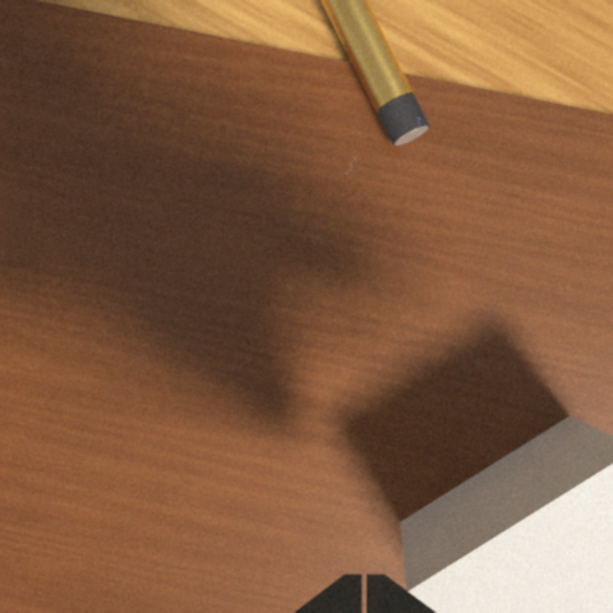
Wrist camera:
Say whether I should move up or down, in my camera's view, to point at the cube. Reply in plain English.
For pointing at the cube, the required shift in the wrist image is up.
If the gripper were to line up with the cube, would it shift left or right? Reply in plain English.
Relative to the end effector, the cube falls on the right.
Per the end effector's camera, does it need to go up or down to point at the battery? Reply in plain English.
Per the wrist feed, pointing the jaws at the battery needs a move up.
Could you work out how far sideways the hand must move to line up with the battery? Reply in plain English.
The lateral shift required before the jaws line up with the battery is 3mm to the right.
